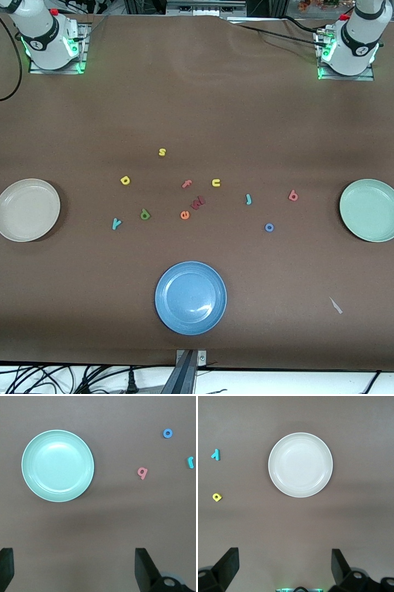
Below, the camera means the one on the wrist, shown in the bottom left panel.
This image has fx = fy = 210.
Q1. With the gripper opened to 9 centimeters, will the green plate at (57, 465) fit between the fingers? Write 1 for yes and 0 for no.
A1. 0

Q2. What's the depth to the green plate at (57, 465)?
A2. 58.0 centimeters

